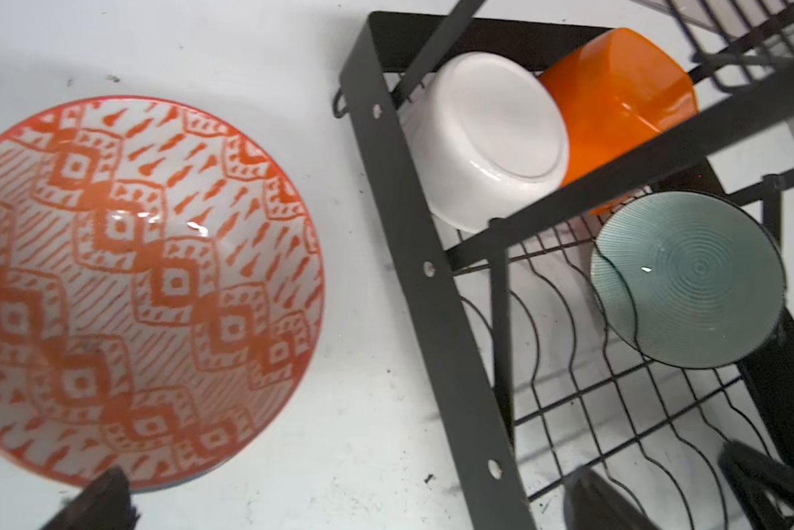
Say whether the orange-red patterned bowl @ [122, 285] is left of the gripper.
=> Yes.
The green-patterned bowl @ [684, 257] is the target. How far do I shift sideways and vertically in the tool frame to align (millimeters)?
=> Right 242mm, down 71mm.
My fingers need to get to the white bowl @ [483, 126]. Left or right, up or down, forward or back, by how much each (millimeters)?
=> Right 86mm, up 18mm, forward 206mm.
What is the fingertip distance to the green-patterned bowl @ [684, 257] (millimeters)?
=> 328mm.
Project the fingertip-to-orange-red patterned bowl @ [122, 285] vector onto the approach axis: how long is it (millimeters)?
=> 92mm.
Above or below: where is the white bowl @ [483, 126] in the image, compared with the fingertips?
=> Above.
